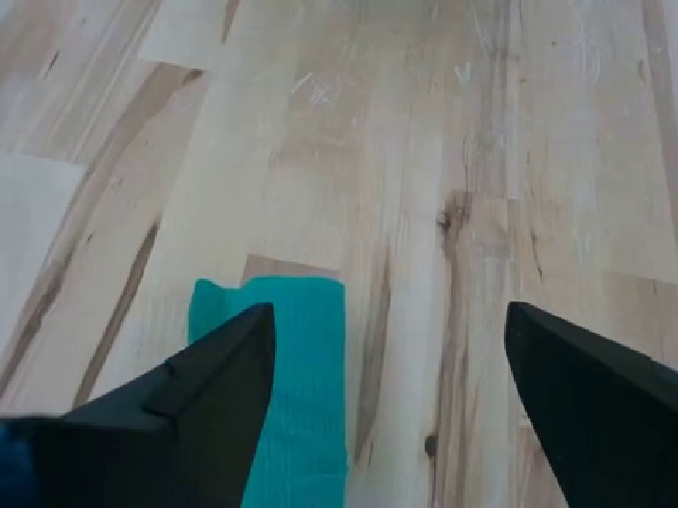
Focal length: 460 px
Q1. Which is nearer in depth, the surface at (76, 354) or the surface at (668, 225)?
A1. The surface at (76, 354)

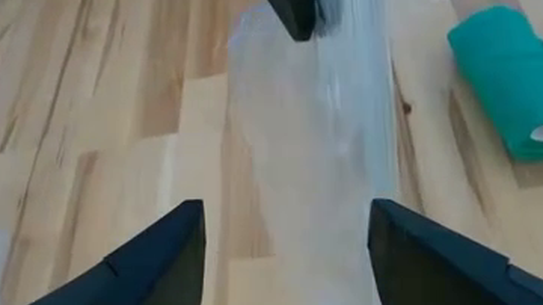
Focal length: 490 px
Q2. Which is nearer in depth, the surface at (104, 287) or the surface at (254, 47)?
A2. The surface at (104, 287)

